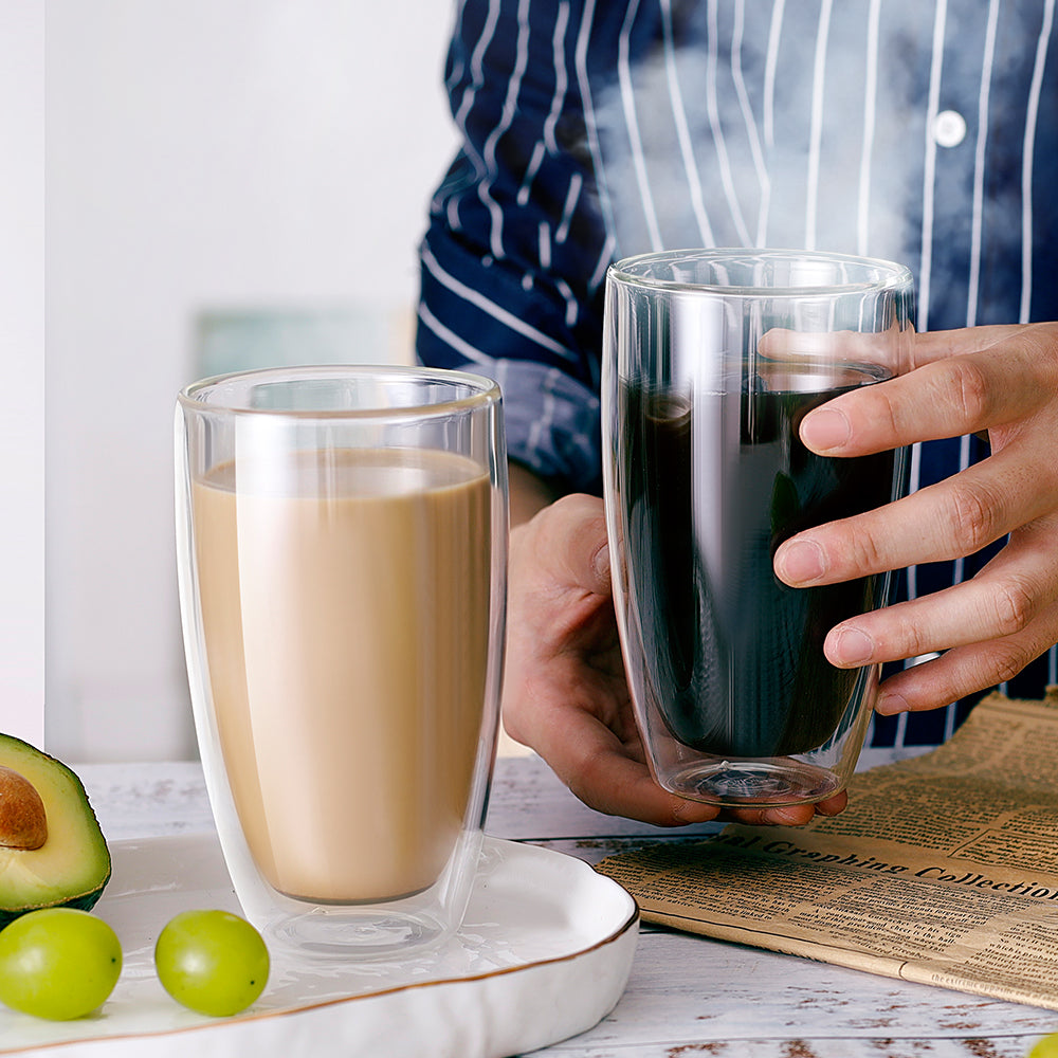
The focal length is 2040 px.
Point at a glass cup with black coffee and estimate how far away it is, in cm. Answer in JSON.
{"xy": [737, 508], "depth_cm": 55.7}
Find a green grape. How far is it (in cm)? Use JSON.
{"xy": [212, 962], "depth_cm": 47.7}
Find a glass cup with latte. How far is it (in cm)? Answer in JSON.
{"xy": [345, 642], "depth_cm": 50.5}
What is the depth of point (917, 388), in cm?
55.7
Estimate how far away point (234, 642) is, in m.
0.515
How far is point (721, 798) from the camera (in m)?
0.594
